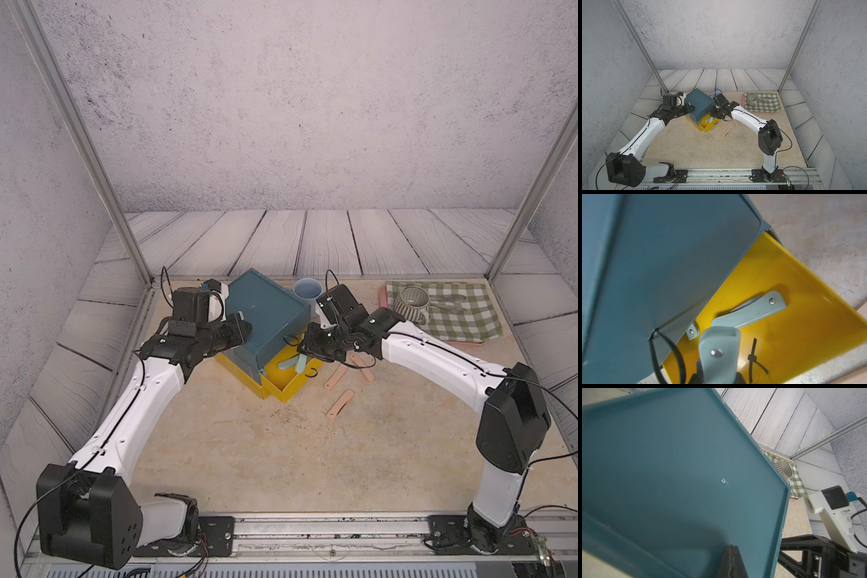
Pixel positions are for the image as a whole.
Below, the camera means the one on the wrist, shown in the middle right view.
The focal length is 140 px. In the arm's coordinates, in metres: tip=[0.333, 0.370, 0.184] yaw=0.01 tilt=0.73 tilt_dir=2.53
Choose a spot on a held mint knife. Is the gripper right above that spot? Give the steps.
Held mint knife: pixel (717, 353)
Spot straight below the gripper: (719, 374)
Gap right in the image ≈ 0.009 m
Gap up in the image ≈ 0.021 m
Image right, in the arm's axes = (cos(yaw), sin(yaw)) = (cos(0.01), sin(0.01)) = (1.000, 0.010)
Image up, in the arm's axes = (-sin(yaw), cos(yaw)) = (-0.010, 1.000)
Move = gap right * image right + gap up * image up = 0.009 * (1.000, 0.010) + 0.021 * (-0.010, 1.000) = (0.009, 0.021) m
Goal = tip + move = (0.333, 0.370) + (0.009, 0.021) = (0.342, 0.391) m
Length of the move = sqrt(0.009^2 + 0.021^2) = 0.023 m
Lined up (within 0.02 m)? 0.023 >= 0.02, so no
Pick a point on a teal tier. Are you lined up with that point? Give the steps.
Teal tier: pixel (687, 247)
Spot straight below the gripper: (719, 374)
Gap right in the image ≈ 0.008 m (as if seen from straight overhead; perspective puts the point's pixel left of the landing spot)
Gap up in the image ≈ 0.071 m
Image right, in the arm's axes = (cos(yaw), sin(yaw)) = (cos(0.01), sin(0.01)) = (1.000, 0.010)
Image up, in the arm's axes = (-sin(yaw), cos(yaw)) = (-0.010, 1.000)
Move = gap right * image right + gap up * image up = 0.008 * (1.000, 0.010) + 0.071 * (-0.010, 1.000) = (0.007, 0.071) m
Goal = tip + move = (0.333, 0.370) + (0.007, 0.071) = (0.340, 0.441) m
Length of the move = sqrt(0.007^2 + 0.071^2) = 0.071 m
Lined up (within 0.02 m)? 0.071 >= 0.02, so no
